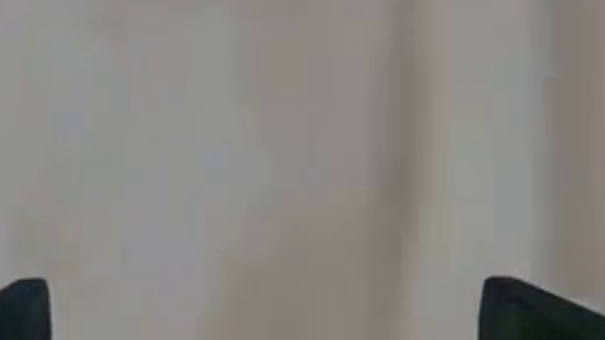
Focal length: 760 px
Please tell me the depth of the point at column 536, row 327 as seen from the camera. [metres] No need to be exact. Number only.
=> 0.10
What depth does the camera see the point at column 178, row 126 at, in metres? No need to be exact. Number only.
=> 0.24
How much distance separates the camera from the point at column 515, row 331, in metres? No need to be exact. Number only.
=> 0.10
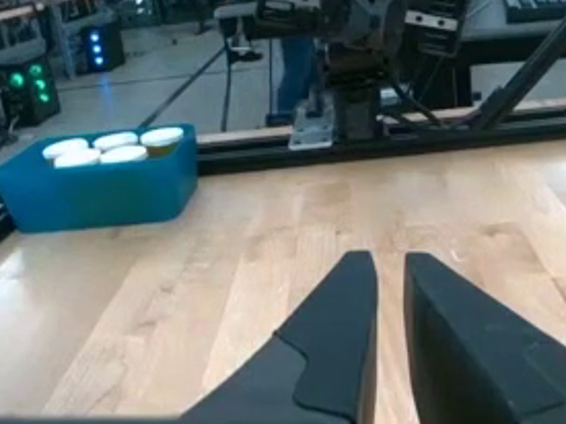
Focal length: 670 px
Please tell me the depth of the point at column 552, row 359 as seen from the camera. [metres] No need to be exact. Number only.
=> 0.07
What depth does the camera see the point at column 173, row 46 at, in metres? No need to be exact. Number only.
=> 4.51
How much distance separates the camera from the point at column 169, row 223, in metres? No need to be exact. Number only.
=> 0.66
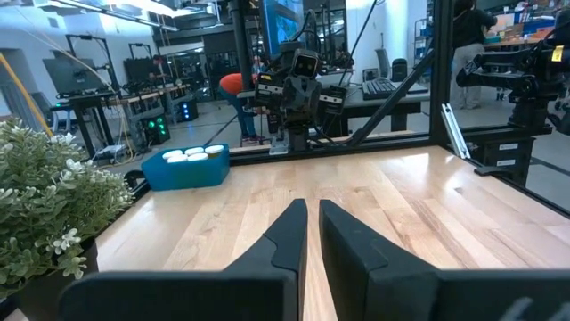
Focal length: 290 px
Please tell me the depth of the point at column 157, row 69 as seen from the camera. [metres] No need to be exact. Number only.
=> 4.26
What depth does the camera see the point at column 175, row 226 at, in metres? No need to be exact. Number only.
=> 0.50
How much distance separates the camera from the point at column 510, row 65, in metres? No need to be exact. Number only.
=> 0.67
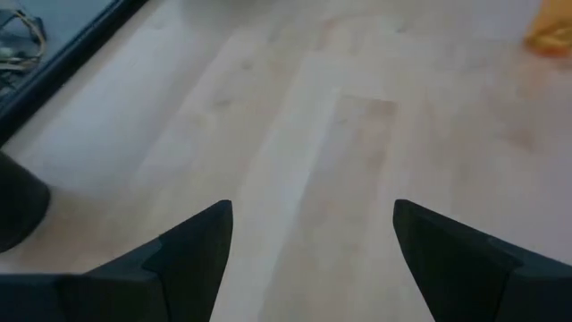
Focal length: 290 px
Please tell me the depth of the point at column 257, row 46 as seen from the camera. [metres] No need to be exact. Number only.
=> 0.30
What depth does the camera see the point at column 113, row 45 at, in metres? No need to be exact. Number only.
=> 0.34
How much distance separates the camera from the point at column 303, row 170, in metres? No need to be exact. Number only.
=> 0.21
